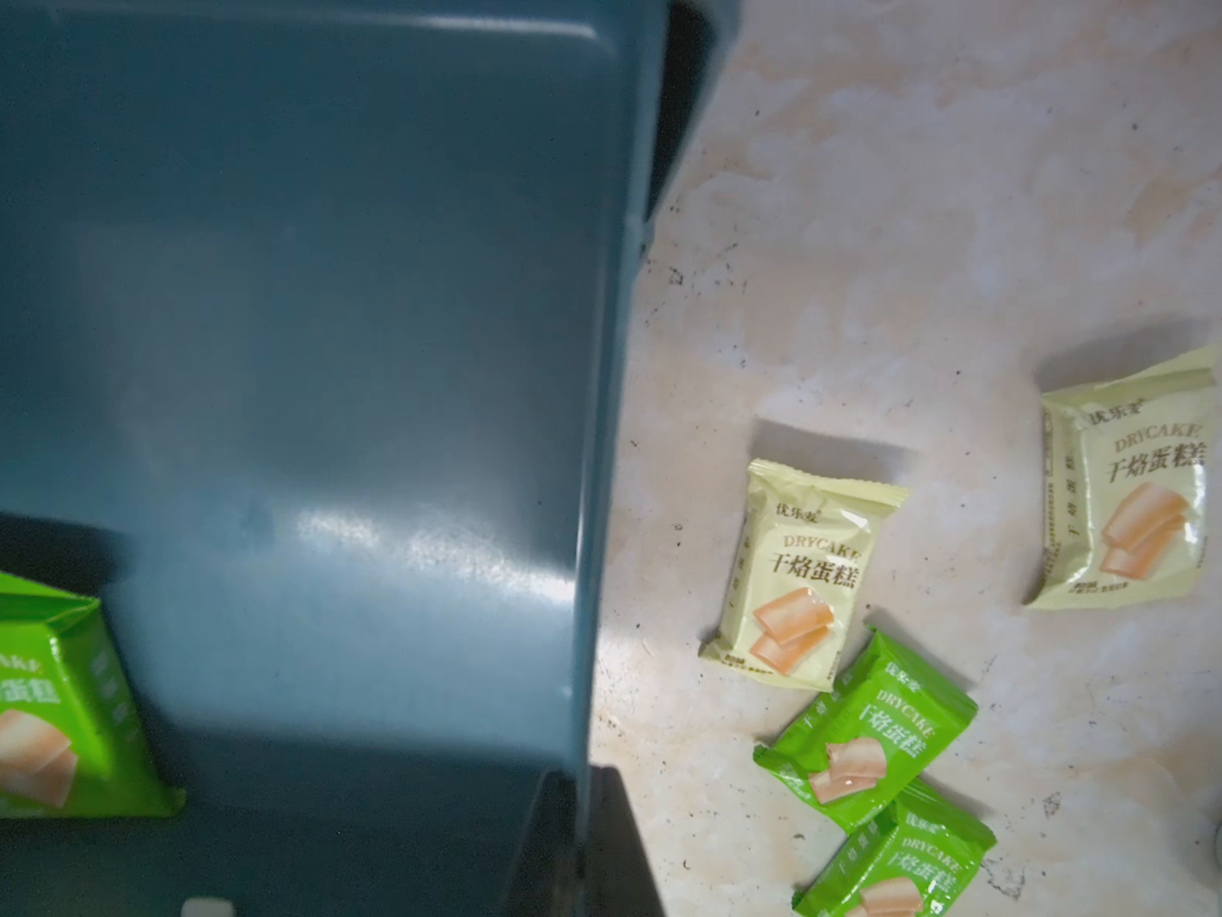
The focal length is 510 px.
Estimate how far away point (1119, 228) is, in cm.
16.8
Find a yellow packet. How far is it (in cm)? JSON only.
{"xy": [812, 520], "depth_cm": 18.3}
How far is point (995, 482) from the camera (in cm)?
19.0
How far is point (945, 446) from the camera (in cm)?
18.8
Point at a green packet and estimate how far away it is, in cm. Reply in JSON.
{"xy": [2, 644], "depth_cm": 12.6}
